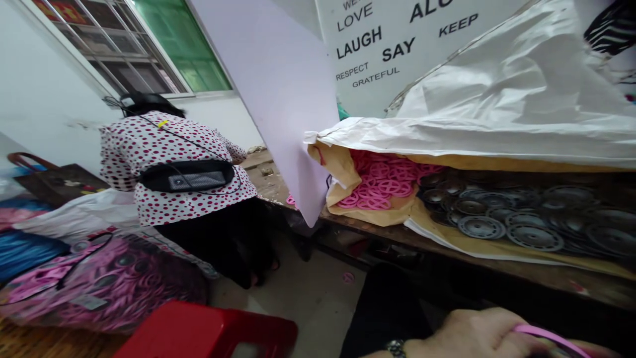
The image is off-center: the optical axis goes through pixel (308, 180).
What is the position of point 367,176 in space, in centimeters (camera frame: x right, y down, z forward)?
(21.3, -2.1, 57.5)

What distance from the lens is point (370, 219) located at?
0.409 meters

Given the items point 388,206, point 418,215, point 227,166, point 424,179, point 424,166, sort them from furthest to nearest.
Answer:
point 227,166 > point 424,166 > point 424,179 > point 388,206 > point 418,215

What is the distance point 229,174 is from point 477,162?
28.39 inches

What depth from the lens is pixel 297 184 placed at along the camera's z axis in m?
0.369

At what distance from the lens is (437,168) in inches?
20.72

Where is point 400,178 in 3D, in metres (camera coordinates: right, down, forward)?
(0.314, -0.012, 0.540)

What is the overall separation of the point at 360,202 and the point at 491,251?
0.944 feet

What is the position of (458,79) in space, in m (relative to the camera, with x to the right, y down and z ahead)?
(0.565, -0.509, 0.596)

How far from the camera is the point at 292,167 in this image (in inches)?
13.88

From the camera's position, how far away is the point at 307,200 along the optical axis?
0.408 m

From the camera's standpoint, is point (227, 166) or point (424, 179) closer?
point (424, 179)

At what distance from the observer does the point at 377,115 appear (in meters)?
1.354

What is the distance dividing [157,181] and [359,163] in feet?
2.225

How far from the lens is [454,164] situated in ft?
1.138

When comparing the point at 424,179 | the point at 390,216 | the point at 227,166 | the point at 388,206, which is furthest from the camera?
the point at 227,166

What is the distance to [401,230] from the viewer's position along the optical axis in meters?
0.373

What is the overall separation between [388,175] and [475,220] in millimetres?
280

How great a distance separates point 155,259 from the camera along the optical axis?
834mm

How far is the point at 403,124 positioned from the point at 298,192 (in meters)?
0.279

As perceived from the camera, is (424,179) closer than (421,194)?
No

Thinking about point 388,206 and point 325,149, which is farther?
point 388,206

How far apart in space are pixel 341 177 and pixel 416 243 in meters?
0.251
